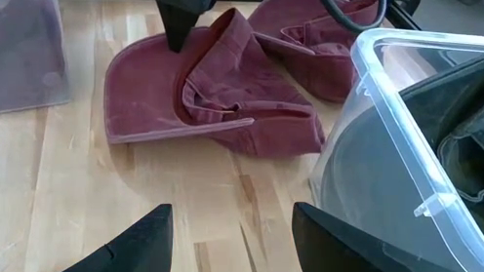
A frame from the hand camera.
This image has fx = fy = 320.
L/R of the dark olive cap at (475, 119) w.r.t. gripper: Right.
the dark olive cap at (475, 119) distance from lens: 23.2cm.
